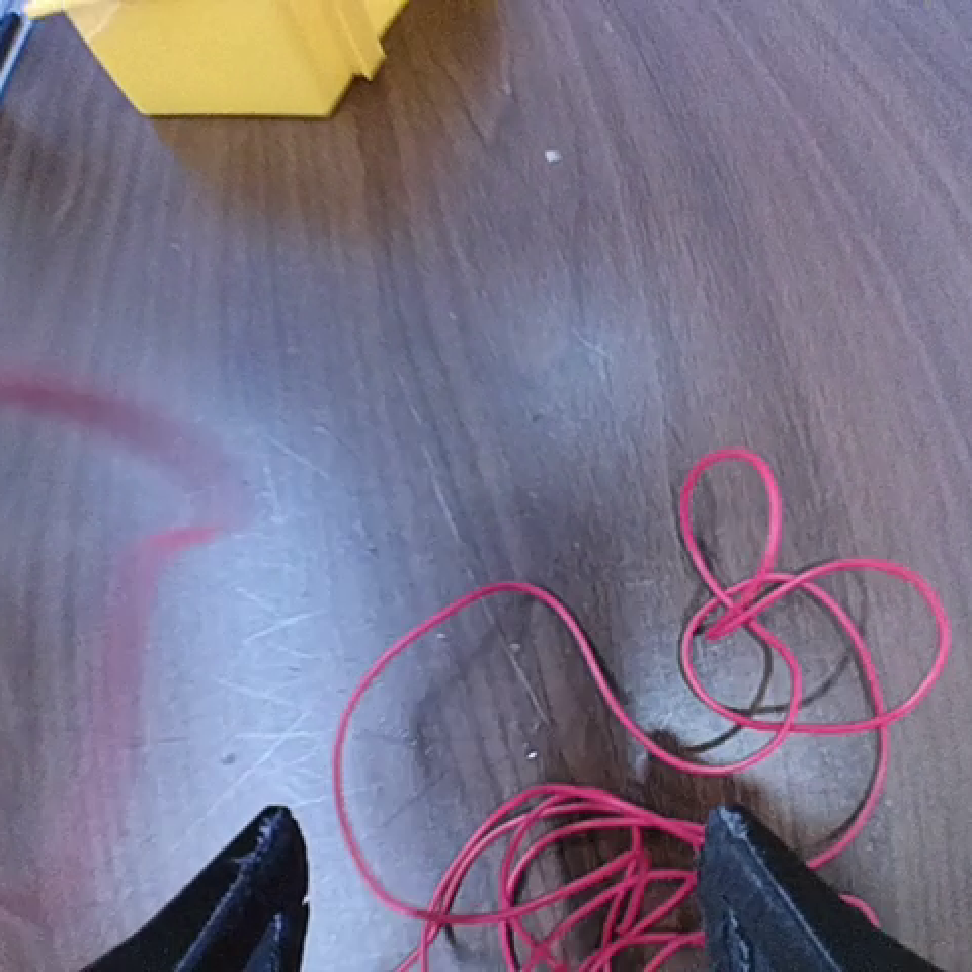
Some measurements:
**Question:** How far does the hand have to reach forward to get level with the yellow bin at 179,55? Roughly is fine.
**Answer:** 7 inches.

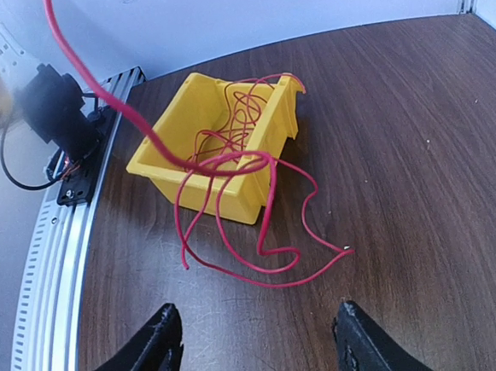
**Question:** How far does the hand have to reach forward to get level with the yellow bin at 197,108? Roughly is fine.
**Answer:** 10 inches.

